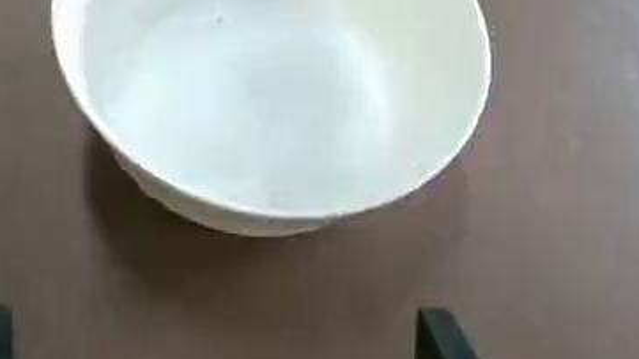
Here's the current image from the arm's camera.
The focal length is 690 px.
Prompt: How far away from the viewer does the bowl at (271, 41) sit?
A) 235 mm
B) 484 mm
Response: A) 235 mm

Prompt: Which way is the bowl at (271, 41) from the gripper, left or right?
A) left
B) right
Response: B) right

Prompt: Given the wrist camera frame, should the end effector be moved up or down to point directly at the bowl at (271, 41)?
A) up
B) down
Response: A) up

